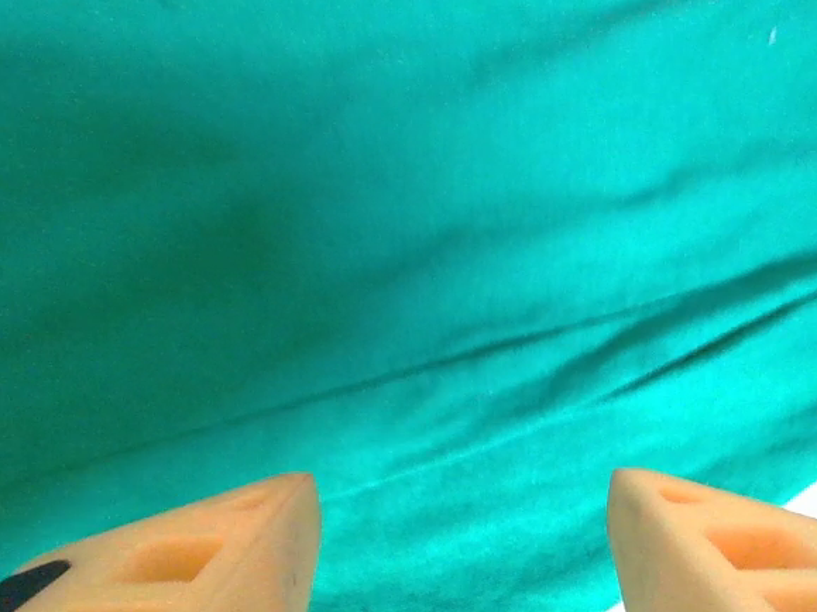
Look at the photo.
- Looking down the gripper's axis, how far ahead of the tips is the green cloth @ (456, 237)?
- 7.6 centimeters.
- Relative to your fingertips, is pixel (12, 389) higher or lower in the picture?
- Higher.
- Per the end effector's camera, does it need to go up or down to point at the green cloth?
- Up.
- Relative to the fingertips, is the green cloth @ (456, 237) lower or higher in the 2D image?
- Higher.
